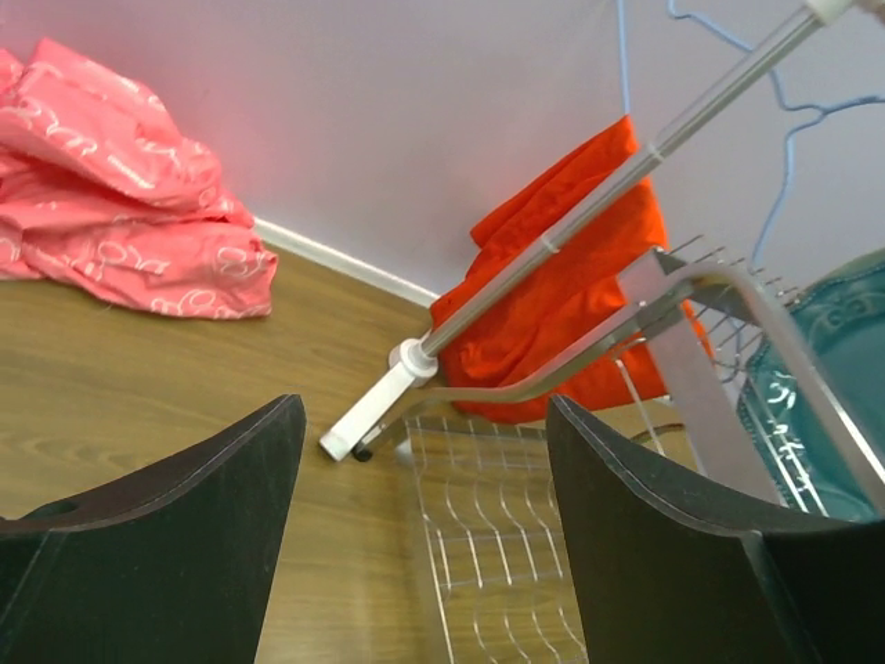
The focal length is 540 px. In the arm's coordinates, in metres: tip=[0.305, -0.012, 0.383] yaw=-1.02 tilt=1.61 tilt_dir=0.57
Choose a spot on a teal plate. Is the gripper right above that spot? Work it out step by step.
Teal plate: pixel (840, 311)
Spot straight below the gripper: (134, 661)
Error right in the image ≈ 0.330 m
Error up in the image ≈ 0.192 m
Image right, in the arm's axes = (cos(yaw), sin(yaw)) = (cos(-1.02), sin(-1.02)) = (0.523, -0.852)
Image up, in the arm's axes = (-sin(yaw), cos(yaw)) = (0.852, 0.523)
Move = error right × image right + error up × image up = 0.330 × (0.523, -0.852) + 0.192 × (0.852, 0.523) = (0.336, -0.181) m
Goal = tip + move = (0.305, -0.012) + (0.336, -0.181) = (0.641, -0.193) m
Distance to move = √(0.336² + (-0.181)²) = 0.382 m
Lined up (within 0.02 m)? 0.382 ≥ 0.02, so no
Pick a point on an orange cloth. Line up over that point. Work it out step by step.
Orange cloth: pixel (573, 291)
Spot straight below the gripper: (134, 661)
Error right in the image ≈ 0.254 m
Error up in the image ≈ 0.317 m
Image right, in the arm's axes = (cos(yaw), sin(yaw)) = (cos(-1.02), sin(-1.02)) = (0.523, -0.852)
Image up, in the arm's axes = (-sin(yaw), cos(yaw)) = (0.852, 0.523)
Move = error right × image right + error up × image up = 0.254 × (0.523, -0.852) + 0.317 × (0.852, 0.523) = (0.403, -0.051) m
Goal = tip + move = (0.305, -0.012) + (0.403, -0.051) = (0.708, -0.063) m
Distance to move = √(0.403² + (-0.051)²) = 0.406 m
Lined up to begin with (within 0.02 m)? 0.406 ≥ 0.02, so no
